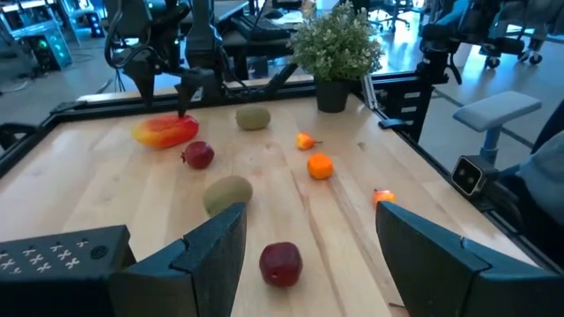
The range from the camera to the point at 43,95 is three hundred twenty-four centimetres.
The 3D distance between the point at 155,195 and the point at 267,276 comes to twenty-four centimetres.
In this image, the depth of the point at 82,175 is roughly forty-eight centimetres.
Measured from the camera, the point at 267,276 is twenty-eight centimetres away.
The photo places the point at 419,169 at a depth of forty-six centimetres.
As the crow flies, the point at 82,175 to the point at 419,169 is fifty-seven centimetres.
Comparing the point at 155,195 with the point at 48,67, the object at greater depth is the point at 48,67.
